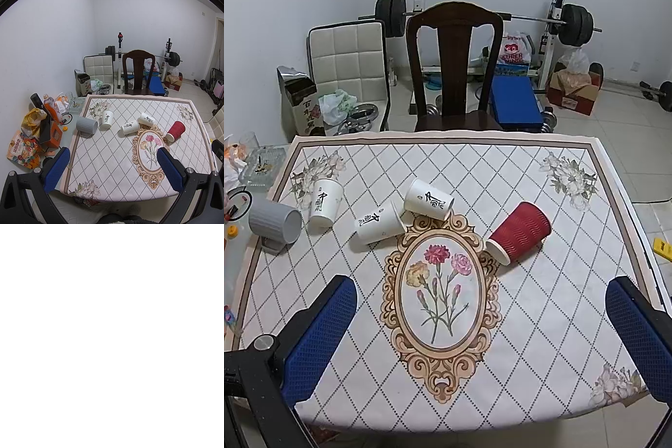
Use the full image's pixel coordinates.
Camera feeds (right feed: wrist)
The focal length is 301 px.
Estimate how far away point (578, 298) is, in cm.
54.0
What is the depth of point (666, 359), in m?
0.06
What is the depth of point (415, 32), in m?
1.14
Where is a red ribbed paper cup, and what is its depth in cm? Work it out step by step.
Pixel: (519, 233)
Opposite edges: (503, 221), (533, 249)
Span in the image = √((533 − 503)² + (249 − 221)²) = 41 px
Real span ≈ 7.8 cm
Distance from the camera = focal length × real span ÷ span in the image = 301 × 7.8 ÷ 41 = 57.3 cm
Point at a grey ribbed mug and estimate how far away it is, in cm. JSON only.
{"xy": [275, 223], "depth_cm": 50.3}
